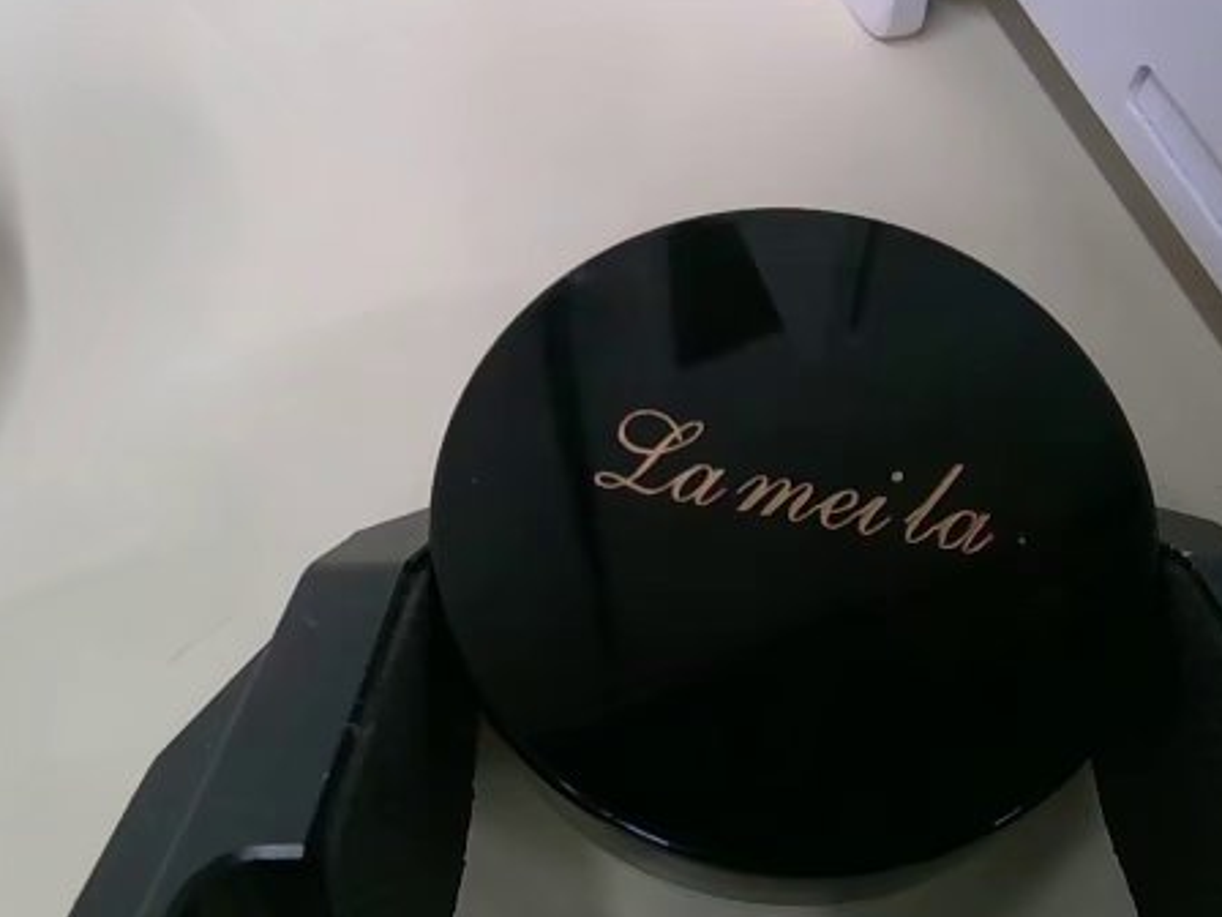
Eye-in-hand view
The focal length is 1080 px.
Input: The round black compact at (x=797, y=544): how wide? No need to be exact.
Output: 0.05 m
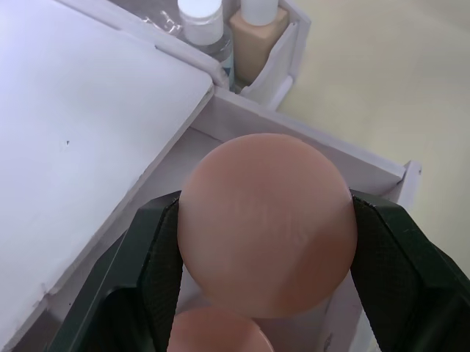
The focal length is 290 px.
Input: The round pink makeup sponge at (x=268, y=231): how wide? No need to be exact.
Output: 0.05 m
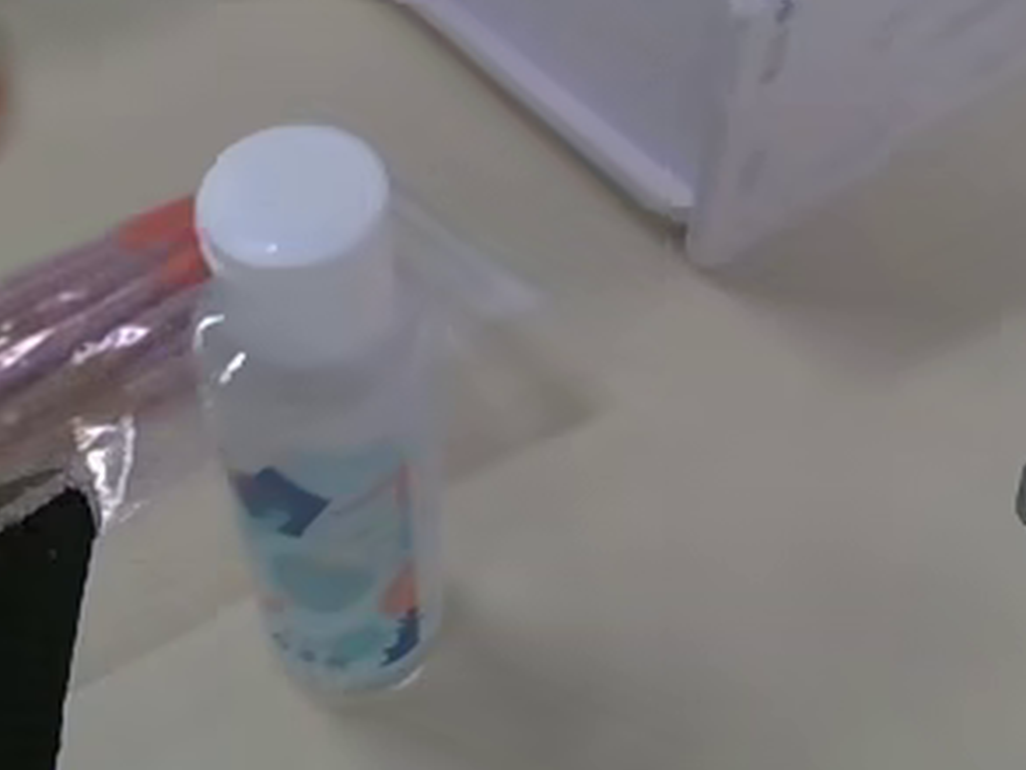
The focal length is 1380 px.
Input: The white-capped bottle at (x=320, y=393): how wide? No need to be exact.
Output: 0.03 m
